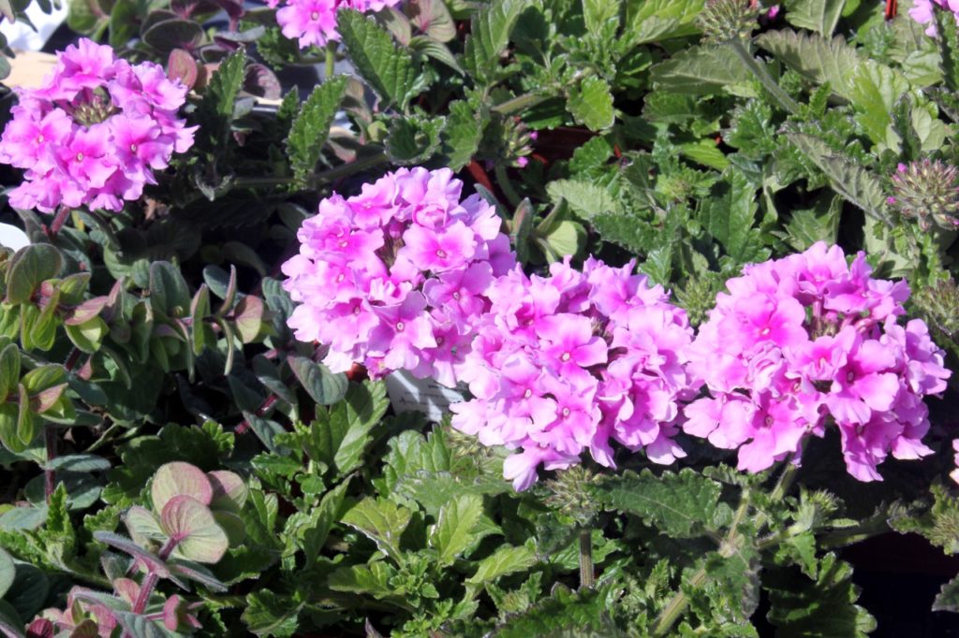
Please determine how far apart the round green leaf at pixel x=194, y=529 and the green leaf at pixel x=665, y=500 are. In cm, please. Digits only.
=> 11.5
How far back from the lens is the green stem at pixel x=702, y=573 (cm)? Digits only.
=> 40.1
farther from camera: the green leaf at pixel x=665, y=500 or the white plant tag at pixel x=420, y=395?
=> white plant tag
